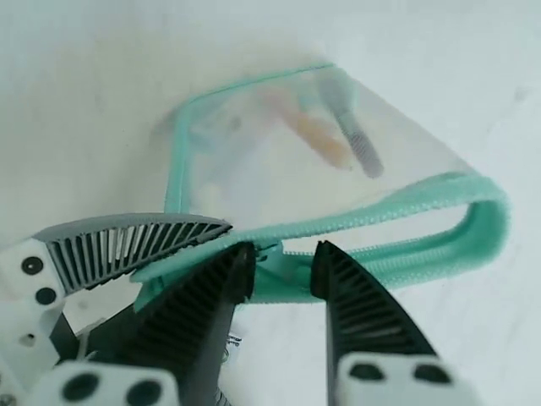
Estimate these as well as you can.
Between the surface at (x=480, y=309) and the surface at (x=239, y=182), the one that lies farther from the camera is the surface at (x=480, y=309).
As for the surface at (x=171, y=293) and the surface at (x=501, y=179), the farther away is the surface at (x=501, y=179).
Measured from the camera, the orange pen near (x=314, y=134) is 9 inches away.
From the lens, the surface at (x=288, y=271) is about 6 inches away.
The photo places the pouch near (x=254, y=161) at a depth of 9 inches.
